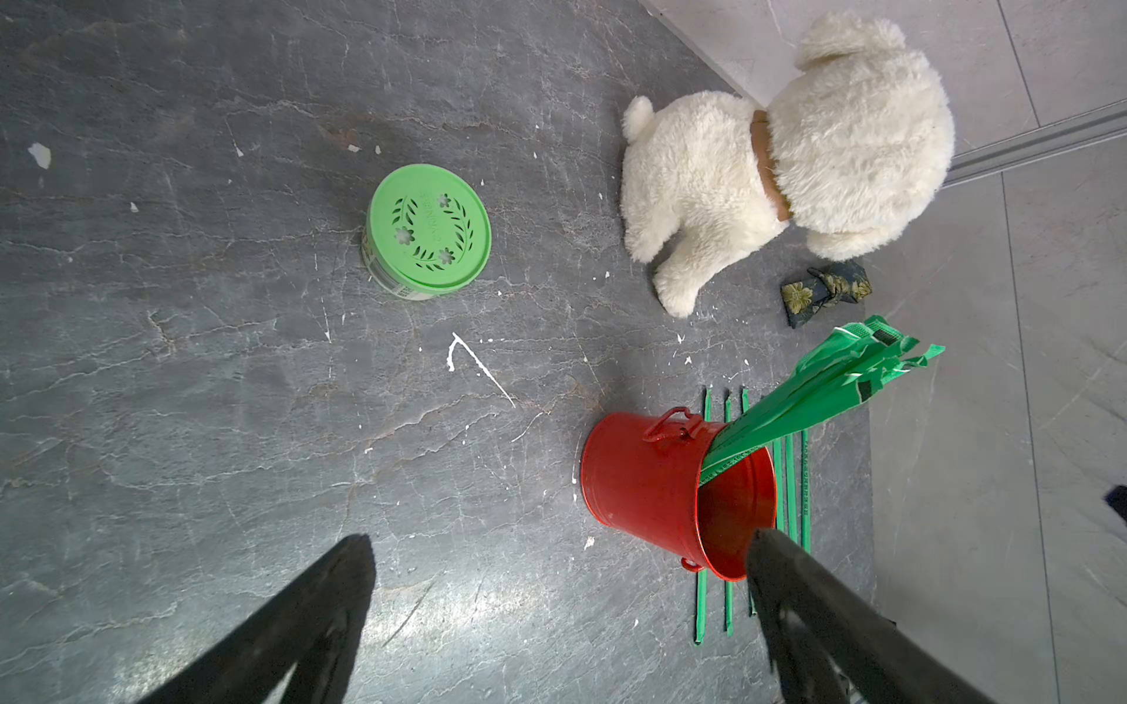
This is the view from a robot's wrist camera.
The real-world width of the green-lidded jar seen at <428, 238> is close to 6.9 centimeters.
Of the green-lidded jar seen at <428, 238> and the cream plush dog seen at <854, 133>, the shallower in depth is the green-lidded jar.
